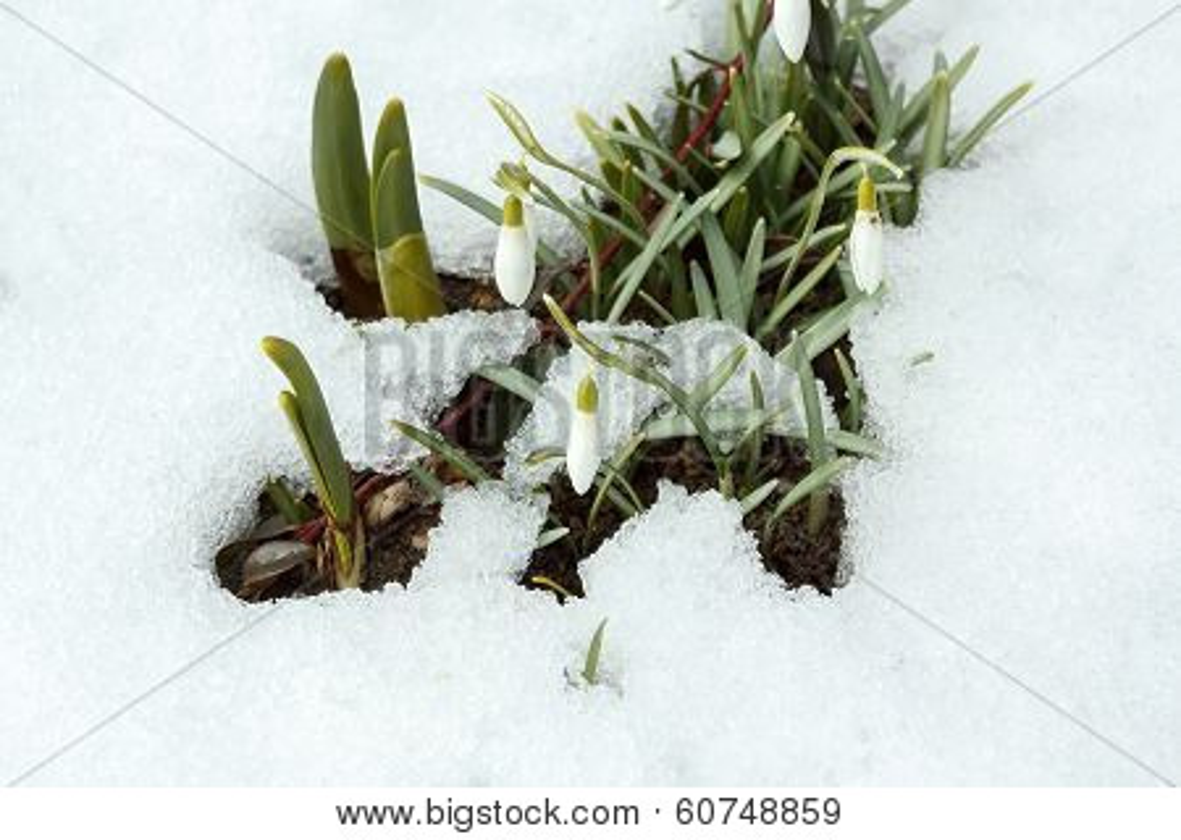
**Question:** In the real world, how wide is the green leaf tip seen at x=339, y=158, in cm? Digits only.
**Answer:** 1.1

**Question:** I'd like the real length of the snowdrop flower seen at x=583, y=437, please. Report lengths in cm. Digits only.
**Answer:** 2.4

**Question:** Can u tell how long the clump of foliage seen at x=371, y=203 is
Report lengths in cm. Digits only.
**Answer:** 6.0

**Question:** How far does the camera sit from the green leaf seen at x=814, y=437, in cm? Digits only.
**Answer:** 49.4

**Question:** From this vantage point, how far off is the snowdrop flower seen at x=583, y=437, in cm? Digits only.
**Answer:** 45.4

